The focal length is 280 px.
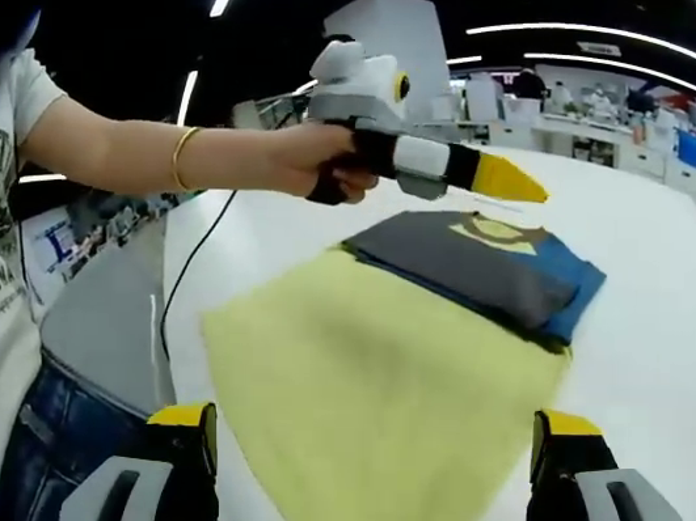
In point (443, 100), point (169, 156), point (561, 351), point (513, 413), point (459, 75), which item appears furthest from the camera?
point (459, 75)

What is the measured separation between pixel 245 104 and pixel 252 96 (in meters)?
0.201

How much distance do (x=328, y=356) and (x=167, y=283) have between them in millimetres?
453

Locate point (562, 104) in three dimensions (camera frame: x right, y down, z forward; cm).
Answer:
(387.5, -306.1, 340.2)

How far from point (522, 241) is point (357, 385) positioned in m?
0.287

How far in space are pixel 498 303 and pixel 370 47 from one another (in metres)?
3.078

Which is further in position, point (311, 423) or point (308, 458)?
point (311, 423)

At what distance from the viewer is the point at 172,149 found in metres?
0.195

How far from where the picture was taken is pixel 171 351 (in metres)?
0.304

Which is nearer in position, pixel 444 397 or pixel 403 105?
pixel 444 397

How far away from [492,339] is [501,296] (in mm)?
56

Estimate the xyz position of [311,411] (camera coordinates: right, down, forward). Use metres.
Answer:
(-0.031, 0.119, 0.196)

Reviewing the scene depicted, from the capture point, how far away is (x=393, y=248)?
381mm

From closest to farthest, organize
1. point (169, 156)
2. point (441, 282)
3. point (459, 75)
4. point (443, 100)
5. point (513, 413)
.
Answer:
point (513, 413) < point (169, 156) < point (441, 282) < point (443, 100) < point (459, 75)

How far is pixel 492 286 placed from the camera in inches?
10.41

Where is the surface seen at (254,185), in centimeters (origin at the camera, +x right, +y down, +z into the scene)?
(-7.9, -6.4, 22.0)

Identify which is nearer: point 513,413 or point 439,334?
point 513,413

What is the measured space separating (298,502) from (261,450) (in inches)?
2.10

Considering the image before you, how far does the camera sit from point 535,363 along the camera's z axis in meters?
0.177

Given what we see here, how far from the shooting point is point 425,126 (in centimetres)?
259.9

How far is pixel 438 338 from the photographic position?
0.761ft

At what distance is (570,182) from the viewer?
503 millimetres

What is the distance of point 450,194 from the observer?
0.539m
